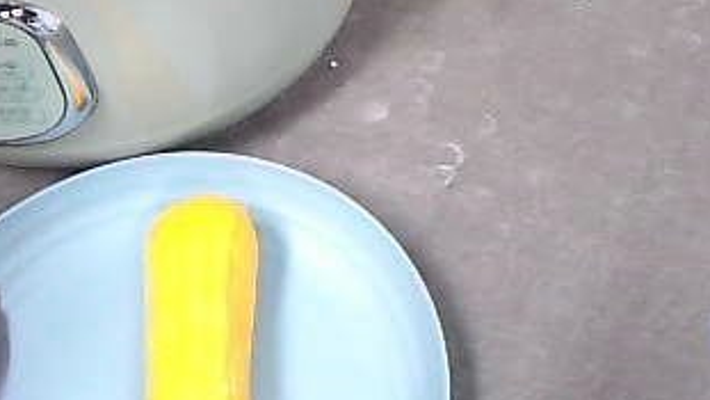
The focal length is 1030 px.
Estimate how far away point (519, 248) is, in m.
0.41
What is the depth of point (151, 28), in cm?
36.6
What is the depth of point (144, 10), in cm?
35.8
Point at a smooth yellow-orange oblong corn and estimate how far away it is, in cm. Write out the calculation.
Pixel: (204, 236)
Edge pixels: (147, 383), (250, 384)
Apparent span = √((250 - 147)² + (384 - 383)²) = 103 px
True span ≈ 3.4 cm
Depth = focal length × true span / apparent span = 1030 × 3.4 / 103 = 34.0 cm
